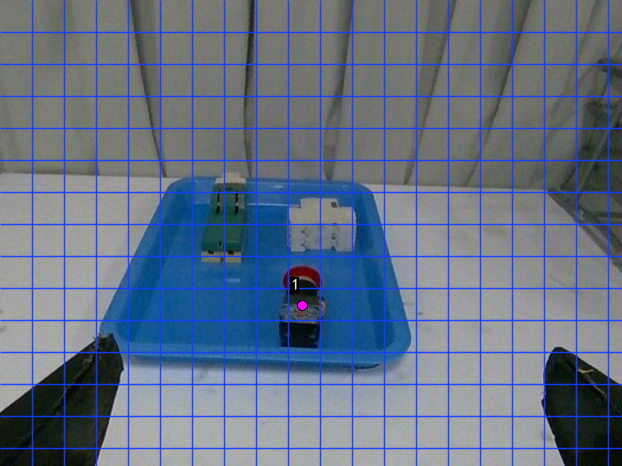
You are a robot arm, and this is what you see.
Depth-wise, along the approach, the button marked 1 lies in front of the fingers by 29.2 centimetres.
